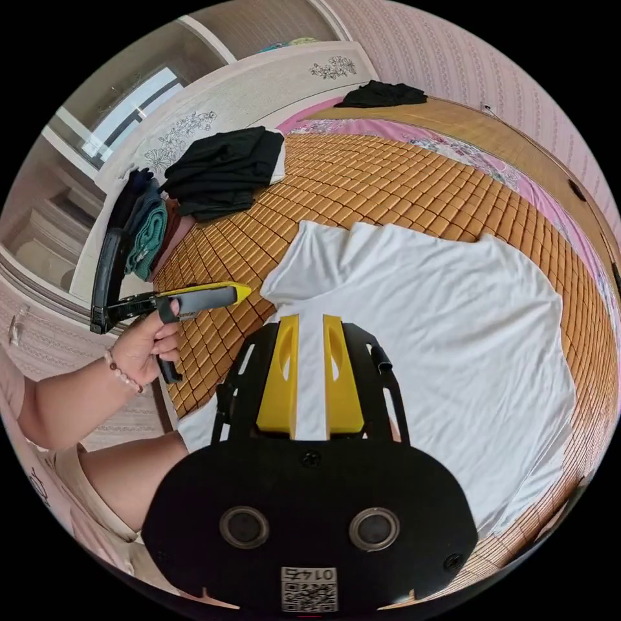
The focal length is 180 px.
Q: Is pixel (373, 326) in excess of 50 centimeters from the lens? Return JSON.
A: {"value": false}
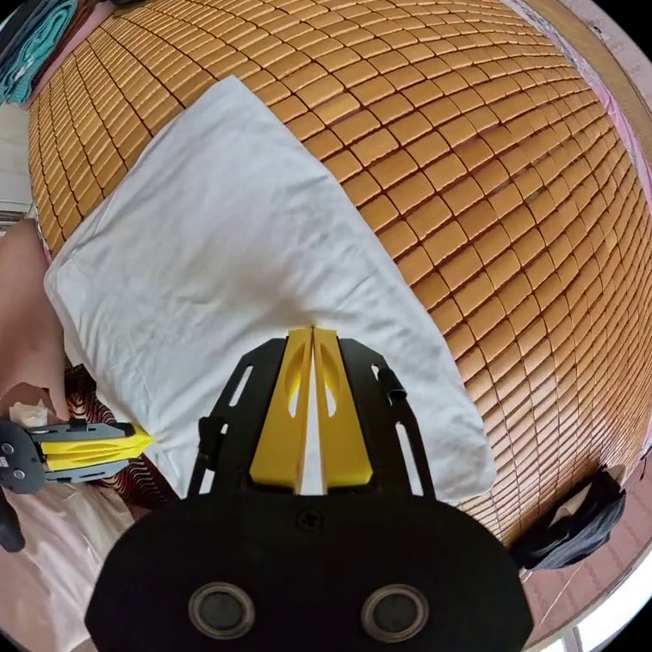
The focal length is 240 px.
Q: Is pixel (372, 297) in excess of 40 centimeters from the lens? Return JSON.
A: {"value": false}
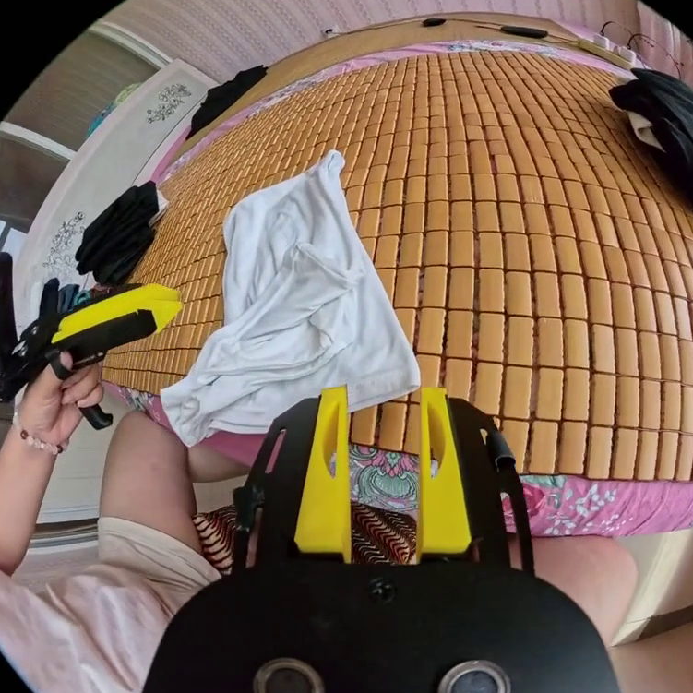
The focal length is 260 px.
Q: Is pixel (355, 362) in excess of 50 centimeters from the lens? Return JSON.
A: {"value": false}
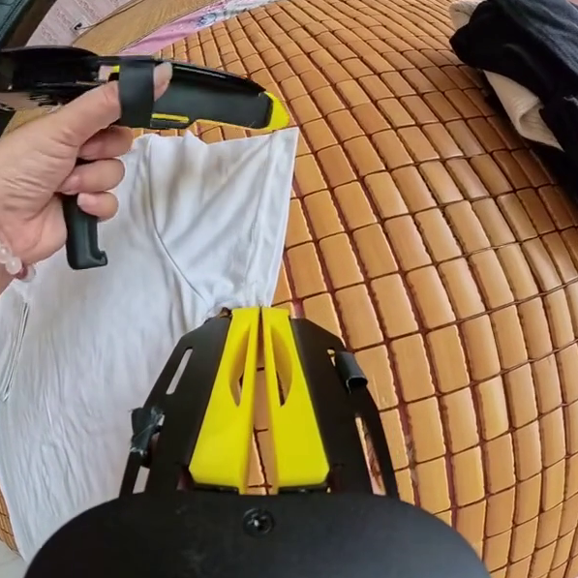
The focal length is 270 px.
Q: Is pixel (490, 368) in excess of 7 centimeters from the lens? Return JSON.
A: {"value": true}
